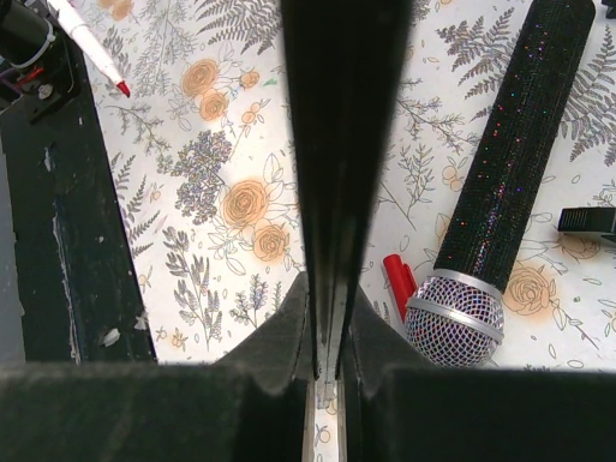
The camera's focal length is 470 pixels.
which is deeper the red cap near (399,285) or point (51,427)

red cap near (399,285)

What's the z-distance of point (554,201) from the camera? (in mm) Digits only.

263

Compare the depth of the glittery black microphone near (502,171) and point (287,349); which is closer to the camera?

point (287,349)

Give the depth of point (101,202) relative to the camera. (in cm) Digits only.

43.2

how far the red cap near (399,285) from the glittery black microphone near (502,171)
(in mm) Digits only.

88

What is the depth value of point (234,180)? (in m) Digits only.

0.373

